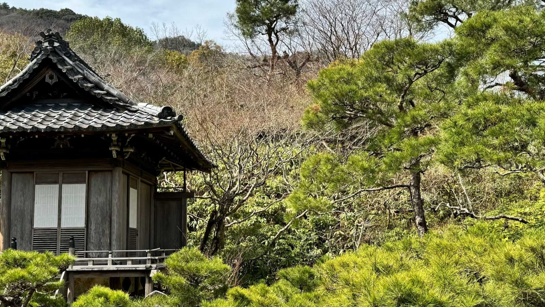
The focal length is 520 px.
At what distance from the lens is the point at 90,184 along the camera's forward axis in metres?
9.01

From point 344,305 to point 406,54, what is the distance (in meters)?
5.81

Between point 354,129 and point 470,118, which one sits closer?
point 470,118

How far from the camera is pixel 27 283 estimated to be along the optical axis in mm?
5869

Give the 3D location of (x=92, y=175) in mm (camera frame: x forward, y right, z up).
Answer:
(9028, -3218, -390)

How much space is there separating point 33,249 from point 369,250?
7.26 meters

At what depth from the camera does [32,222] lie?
901cm

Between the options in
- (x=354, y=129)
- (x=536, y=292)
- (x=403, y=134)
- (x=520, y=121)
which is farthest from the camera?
(x=354, y=129)

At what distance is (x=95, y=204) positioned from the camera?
354 inches

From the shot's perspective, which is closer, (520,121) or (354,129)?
(520,121)

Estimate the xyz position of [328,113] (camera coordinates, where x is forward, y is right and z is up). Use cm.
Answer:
(843, 88, 64)

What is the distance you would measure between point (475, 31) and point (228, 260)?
7752 millimetres

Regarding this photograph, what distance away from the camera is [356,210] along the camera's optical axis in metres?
14.4

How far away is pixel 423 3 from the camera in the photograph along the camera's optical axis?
1527cm

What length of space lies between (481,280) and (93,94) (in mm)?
7264

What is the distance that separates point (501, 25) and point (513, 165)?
69.4 inches

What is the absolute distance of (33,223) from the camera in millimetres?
9001

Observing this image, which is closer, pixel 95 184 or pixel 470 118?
pixel 470 118

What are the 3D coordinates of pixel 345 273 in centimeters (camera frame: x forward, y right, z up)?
(346, 48, -79)

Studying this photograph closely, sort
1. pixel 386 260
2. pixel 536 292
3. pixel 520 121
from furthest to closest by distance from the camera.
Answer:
pixel 520 121
pixel 386 260
pixel 536 292

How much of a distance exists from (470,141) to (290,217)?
5.05 meters

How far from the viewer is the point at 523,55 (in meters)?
6.78

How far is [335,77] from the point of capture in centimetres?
826
